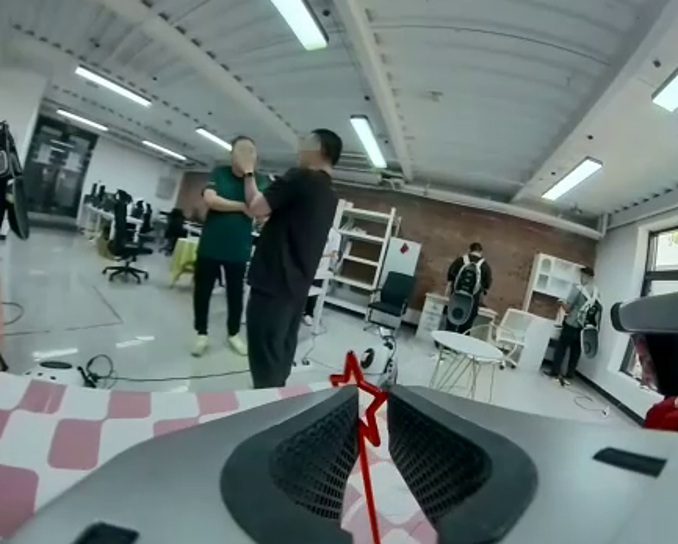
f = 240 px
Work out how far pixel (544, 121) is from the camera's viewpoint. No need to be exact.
Estimated at 1.6 m.
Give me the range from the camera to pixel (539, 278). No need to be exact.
Depth: 3.2 m.
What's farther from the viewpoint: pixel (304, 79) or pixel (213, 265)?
Pixel (304, 79) lies farther out.
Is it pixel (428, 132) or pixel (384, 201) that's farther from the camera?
pixel (384, 201)
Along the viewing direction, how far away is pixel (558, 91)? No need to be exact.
The depth is 1.2 m.
